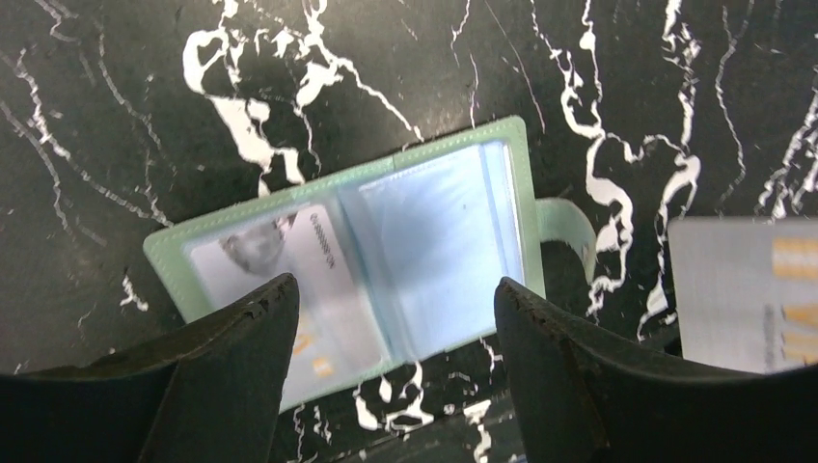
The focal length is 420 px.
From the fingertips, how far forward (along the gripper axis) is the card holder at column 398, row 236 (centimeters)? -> 3.3 cm
